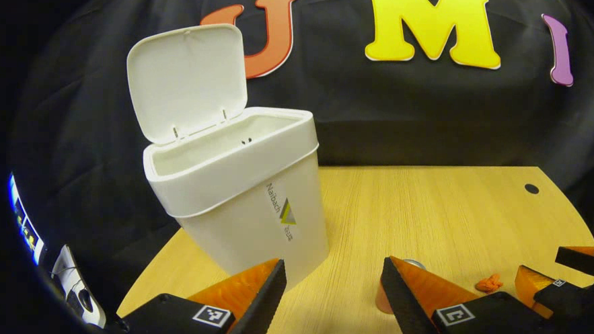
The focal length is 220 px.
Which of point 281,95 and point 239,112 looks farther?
point 281,95

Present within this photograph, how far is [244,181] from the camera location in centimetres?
19.7

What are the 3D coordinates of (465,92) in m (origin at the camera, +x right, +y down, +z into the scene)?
(0.380, -0.209, 0.358)

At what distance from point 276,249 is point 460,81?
0.532m

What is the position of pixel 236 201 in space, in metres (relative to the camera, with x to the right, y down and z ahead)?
(-0.059, 0.037, 0.199)

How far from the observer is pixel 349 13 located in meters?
0.353

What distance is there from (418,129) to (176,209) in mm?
524

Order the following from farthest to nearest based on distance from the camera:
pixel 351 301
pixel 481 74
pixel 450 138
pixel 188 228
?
pixel 450 138 → pixel 481 74 → pixel 351 301 → pixel 188 228

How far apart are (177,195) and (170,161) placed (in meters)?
0.148

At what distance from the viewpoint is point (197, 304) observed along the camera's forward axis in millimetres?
72

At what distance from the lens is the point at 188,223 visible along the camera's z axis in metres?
0.178

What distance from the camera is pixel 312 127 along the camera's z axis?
245 millimetres

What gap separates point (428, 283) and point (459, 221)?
389 mm

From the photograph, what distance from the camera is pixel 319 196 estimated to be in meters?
0.300

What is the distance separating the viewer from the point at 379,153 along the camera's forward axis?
553mm

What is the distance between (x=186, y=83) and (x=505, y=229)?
68.2 centimetres

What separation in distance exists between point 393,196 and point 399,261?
402mm

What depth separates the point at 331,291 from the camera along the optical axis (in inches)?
11.70

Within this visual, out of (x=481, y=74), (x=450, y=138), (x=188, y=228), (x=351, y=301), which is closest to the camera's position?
(x=188, y=228)

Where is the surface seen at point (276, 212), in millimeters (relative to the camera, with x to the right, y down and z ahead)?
(-25, 58, 241)

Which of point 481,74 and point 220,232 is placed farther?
point 481,74

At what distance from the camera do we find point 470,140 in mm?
433

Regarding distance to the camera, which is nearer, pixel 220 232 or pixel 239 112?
pixel 220 232
